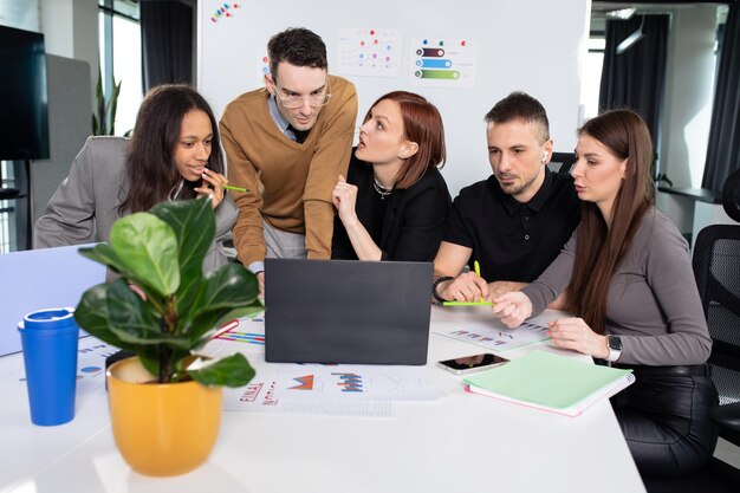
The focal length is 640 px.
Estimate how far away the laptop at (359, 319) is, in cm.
124.3
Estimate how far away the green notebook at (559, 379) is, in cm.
114.6
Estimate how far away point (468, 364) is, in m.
1.267
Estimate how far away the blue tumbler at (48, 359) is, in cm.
93.8
